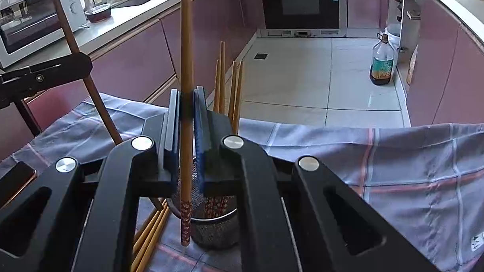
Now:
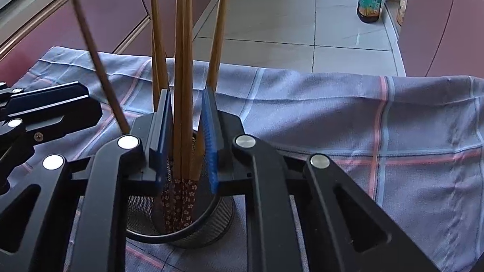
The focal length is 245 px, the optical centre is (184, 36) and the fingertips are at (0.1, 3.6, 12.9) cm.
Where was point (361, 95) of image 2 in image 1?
[352, 141]
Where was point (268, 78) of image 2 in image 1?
[283, 130]
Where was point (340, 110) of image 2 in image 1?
[335, 153]
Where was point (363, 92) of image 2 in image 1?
[354, 139]
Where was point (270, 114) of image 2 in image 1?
[283, 156]
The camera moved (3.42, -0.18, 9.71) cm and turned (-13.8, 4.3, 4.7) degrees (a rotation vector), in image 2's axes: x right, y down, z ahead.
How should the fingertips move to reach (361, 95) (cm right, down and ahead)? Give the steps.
Same point in image 1: (352, 141)
Lens distortion: too large to triangulate
Estimated depth: about 20.6 cm
Right of the camera: about 19.0 cm
Down from the camera: about 6.3 cm
Offset = (right, down, depth) - fingertips = (19.0, 6.3, 20.6) - (0.1, 3.6, 12.9) = (18.9, 2.7, 7.7) cm
Between the fingers? no
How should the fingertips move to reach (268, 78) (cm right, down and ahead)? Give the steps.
Same point in image 1: (283, 130)
Lens distortion: too large to triangulate
Estimated depth: about 29.1 cm
Right of the camera: about 10.5 cm
Down from the camera: about 5.2 cm
Offset = (right, down, depth) - fingertips = (10.5, 5.2, 29.1) - (0.1, 3.6, 12.9) = (10.4, 1.6, 16.2) cm
Between the fingers? no
